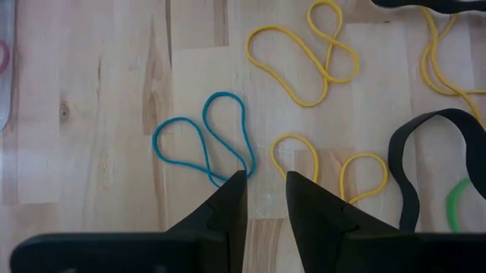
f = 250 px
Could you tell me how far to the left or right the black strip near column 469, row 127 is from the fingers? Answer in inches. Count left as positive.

-5.8

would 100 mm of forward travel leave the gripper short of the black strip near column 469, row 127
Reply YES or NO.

NO

